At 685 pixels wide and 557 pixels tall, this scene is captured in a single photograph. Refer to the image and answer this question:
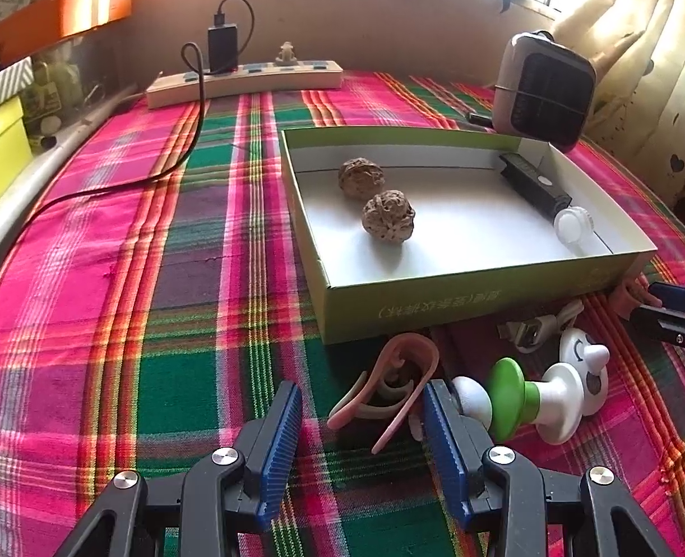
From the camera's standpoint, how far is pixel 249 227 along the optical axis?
0.195m

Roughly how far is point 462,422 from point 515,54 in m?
0.362

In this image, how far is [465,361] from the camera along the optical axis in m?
0.145

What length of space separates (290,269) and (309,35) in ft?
1.712

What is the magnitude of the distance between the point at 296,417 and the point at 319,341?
0.140ft

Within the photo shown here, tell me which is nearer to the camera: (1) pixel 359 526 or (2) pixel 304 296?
(1) pixel 359 526

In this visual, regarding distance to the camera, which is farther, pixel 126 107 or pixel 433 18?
pixel 433 18

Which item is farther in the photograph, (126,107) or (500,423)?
(126,107)

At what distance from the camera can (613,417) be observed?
124 mm

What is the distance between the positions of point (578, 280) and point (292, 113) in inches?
11.78

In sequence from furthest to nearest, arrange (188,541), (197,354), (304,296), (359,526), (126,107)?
1. (126,107)
2. (304,296)
3. (197,354)
4. (359,526)
5. (188,541)

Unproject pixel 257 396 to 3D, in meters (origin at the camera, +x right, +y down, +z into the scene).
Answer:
(-0.034, 0.046, 0.128)

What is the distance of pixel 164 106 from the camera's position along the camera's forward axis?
35.7cm

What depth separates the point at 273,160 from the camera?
0.250 metres

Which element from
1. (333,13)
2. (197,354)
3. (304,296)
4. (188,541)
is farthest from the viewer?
(333,13)

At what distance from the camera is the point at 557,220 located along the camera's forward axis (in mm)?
211

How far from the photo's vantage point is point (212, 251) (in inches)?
7.11

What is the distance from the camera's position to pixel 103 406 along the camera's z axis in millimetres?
115

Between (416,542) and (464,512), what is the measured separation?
0.169 feet

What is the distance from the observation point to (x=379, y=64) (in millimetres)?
537

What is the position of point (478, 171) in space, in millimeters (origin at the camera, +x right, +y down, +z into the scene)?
(113, -91, 266)

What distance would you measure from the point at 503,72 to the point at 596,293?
25.8 cm

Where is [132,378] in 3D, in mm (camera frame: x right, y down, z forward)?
(-92, 42, 126)
